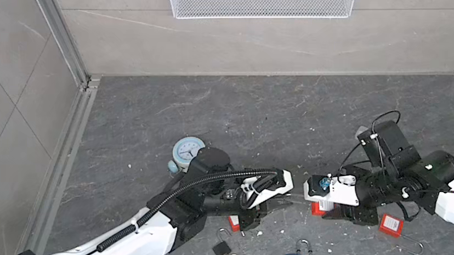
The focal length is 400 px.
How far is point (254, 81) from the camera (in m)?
1.229
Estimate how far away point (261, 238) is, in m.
0.907
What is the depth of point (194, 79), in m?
1.233
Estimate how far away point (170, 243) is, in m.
0.588
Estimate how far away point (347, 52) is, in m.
1.210
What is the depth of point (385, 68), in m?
1.261
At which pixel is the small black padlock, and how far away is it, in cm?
(222, 249), 89.3 cm
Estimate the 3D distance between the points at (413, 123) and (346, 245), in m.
0.426
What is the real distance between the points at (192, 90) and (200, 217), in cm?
62.2
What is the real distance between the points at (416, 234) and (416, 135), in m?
0.298
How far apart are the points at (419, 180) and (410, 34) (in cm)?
71.6
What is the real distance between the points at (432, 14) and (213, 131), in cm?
68.7
